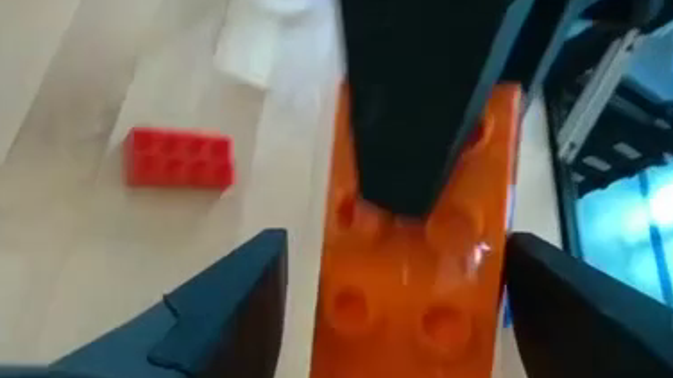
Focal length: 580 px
<question>Reading the photo as a north-up map, which of the small orange plastic studded block at (x=412, y=271) or the red block at (x=174, y=158) would you reach first when walking in from its southern edge?</question>
<answer>The small orange plastic studded block.</answer>
<question>Would choosing the small orange plastic studded block at (x=412, y=271) be an error if the request was for whichever of the small orange plastic studded block at (x=412, y=271) and the red block at (x=174, y=158) is further left in the image?</question>
<answer>Yes.</answer>
<question>In a depth image where larger numbers mean farther from the camera, which would have the larger value, the red block at (x=174, y=158) or the small orange plastic studded block at (x=412, y=271)?</question>
<answer>The red block.</answer>
<question>For an observer way out past the red block at (x=174, y=158) and the small orange plastic studded block at (x=412, y=271), facing the camera, which would be the foreground object, the red block at (x=174, y=158) or the small orange plastic studded block at (x=412, y=271)?</question>
<answer>The red block.</answer>
